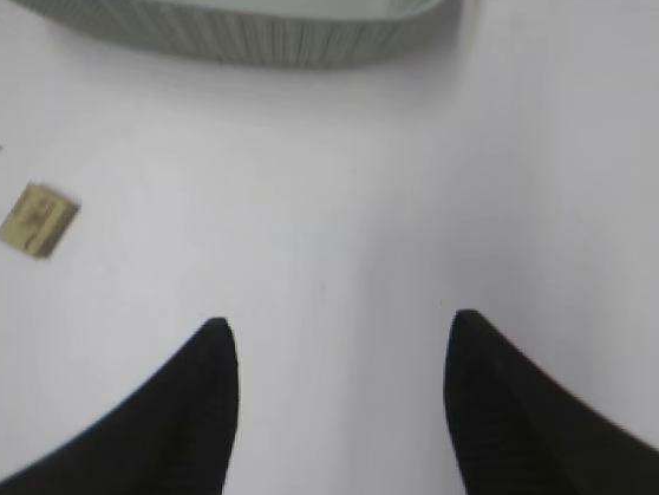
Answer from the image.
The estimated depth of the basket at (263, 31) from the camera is 0.218 metres.
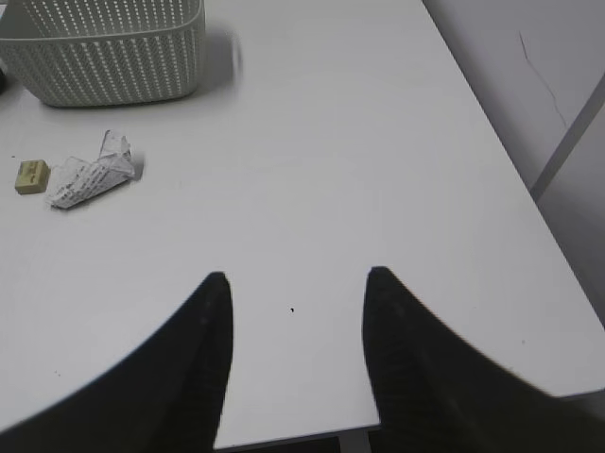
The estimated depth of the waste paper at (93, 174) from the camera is 0.412 metres.
